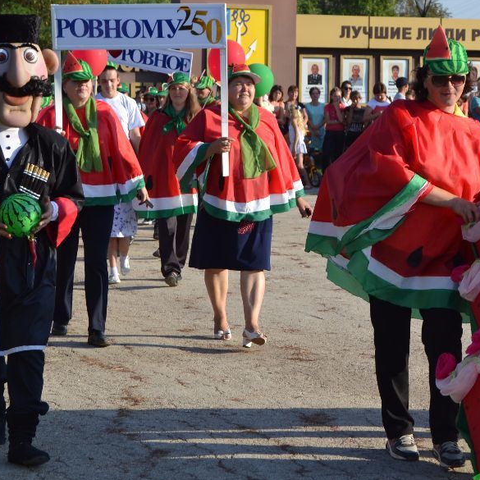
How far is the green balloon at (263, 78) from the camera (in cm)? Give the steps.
Edges: (257, 62), (265, 96)
Real size ≈ 25.9 cm
Size in pixels = √((265 − 257)² + (96 − 62)²) = 35 px
Focal length ≈ 1150 px
Distance from the camera = focal length × real size ÷ size in pixels = 1150 × 25.9 ÷ 35 = 851.0 cm
